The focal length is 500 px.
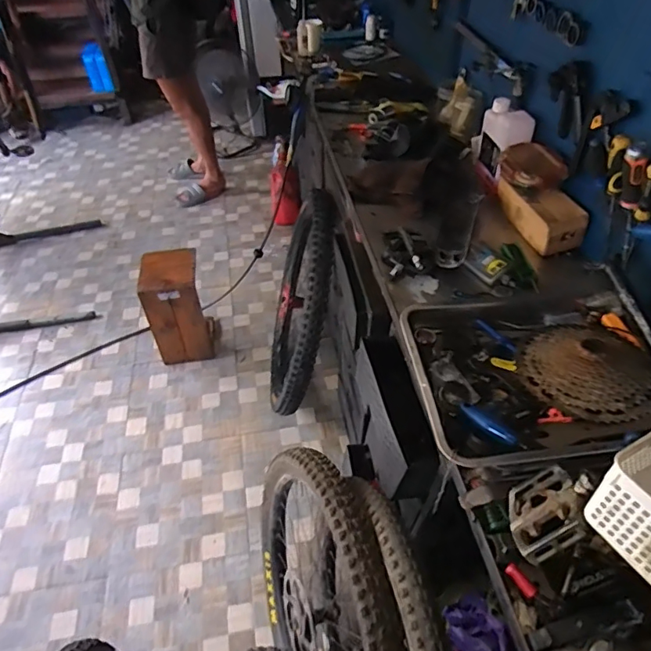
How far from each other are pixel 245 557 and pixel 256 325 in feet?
3.129

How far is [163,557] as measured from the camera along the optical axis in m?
1.443

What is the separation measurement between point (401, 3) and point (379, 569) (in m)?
1.784

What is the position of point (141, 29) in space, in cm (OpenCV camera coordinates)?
(-75.5, -121.3, 203.6)

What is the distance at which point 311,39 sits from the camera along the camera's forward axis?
1823 mm

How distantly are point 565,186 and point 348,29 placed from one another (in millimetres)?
1358

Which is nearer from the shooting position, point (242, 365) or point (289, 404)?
point (289, 404)

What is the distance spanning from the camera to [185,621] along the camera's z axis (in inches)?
51.92

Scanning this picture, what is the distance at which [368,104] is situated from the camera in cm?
148.6

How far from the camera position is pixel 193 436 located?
1.713m

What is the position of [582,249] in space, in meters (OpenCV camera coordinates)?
(0.516, -0.153, 0.999)

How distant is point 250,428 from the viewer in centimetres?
173.0

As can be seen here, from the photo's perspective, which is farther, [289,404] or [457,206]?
[289,404]

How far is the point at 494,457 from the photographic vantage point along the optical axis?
60.6 centimetres

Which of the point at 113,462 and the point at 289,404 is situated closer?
the point at 289,404

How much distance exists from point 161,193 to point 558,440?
2.483m

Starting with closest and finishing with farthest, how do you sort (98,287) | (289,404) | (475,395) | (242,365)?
(475,395)
(289,404)
(242,365)
(98,287)

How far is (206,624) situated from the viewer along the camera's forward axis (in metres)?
1.313

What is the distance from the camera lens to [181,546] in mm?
1459

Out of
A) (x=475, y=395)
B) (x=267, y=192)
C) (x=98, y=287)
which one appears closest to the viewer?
(x=475, y=395)

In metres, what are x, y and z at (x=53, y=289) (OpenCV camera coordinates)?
(-1.201, -0.157, 2.196)

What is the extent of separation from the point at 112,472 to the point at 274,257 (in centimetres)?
118.9

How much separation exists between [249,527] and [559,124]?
130.8 cm
